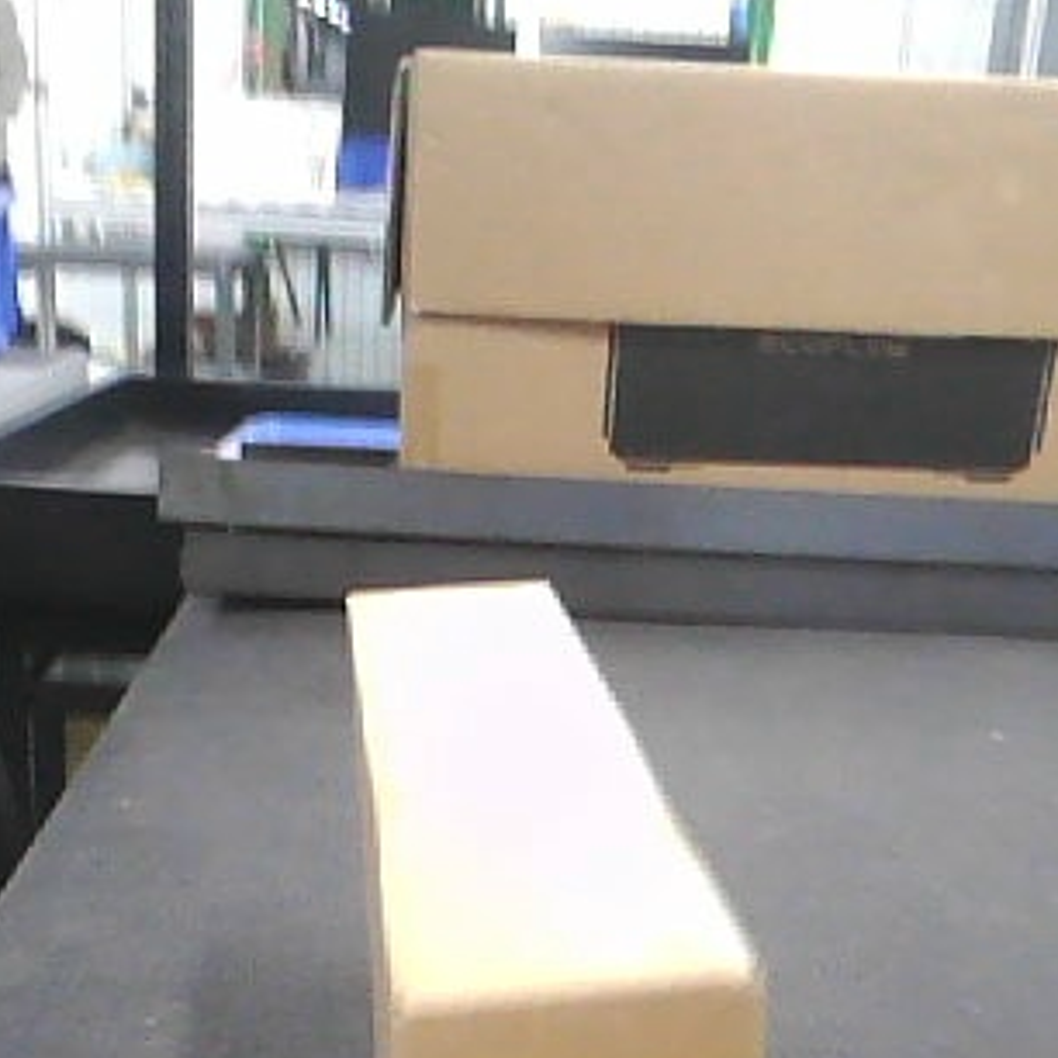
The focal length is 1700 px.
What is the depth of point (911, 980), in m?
0.564
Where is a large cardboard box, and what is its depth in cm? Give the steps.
Position in the image: (703, 274)
Edges: (831, 486), (850, 82)
Apparent size = sqrt((850 - 831)^2 + (486 - 82)^2) = 404 px
Physical size: about 20.9 cm
Depth = focal length * physical size / apparent size = 1700 * 20.9 / 404 = 87.9 cm
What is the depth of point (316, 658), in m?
0.876
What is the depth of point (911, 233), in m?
0.901
